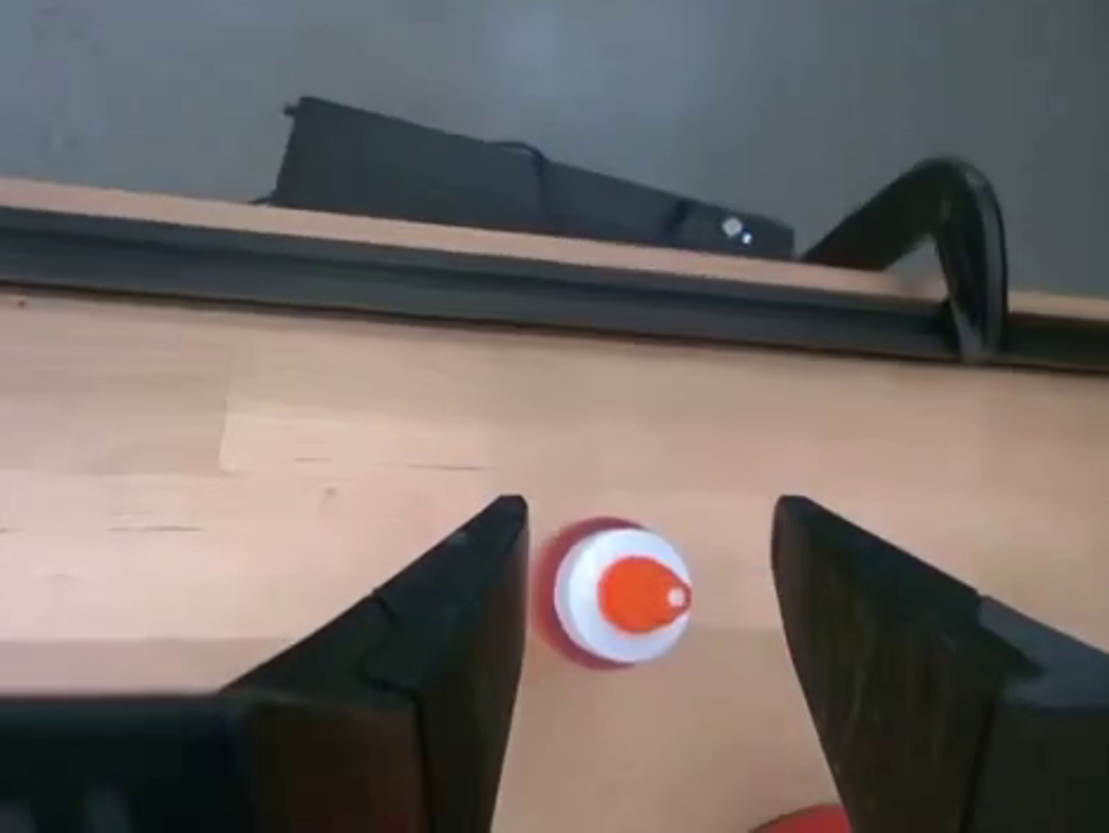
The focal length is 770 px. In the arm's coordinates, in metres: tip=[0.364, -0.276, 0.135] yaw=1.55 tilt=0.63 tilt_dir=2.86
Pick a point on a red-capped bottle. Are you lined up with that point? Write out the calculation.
Red-capped bottle: pixel (626, 595)
Where the gripper would land, going straight down: (601, 555)
Gap right in the picture ≈ 0.005 m
Gap up in the picture ≈ -0.008 m
Picture right, in the arm's axes = (cos(yaw), sin(yaw)) = (cos(1.55), sin(1.55)) = (0.021, 1.000)
Picture up, in the arm's axes = (-sin(yaw), cos(yaw)) = (-1.000, 0.021)
Move = gap right × picture right + gap up × picture up = 0.005 × (0.021, 1.000) + (-0.008) × (-1.000, 0.021) = (0.008, 0.005) m
Target = tip + move = (0.364, -0.276) + (0.008, 0.005) = (0.372, -0.271) m
Length of the move = √(0.008² + 0.005²) = 0.009 m
Lined up (within 0.02 m)? 0.009 < 0.02, so yes
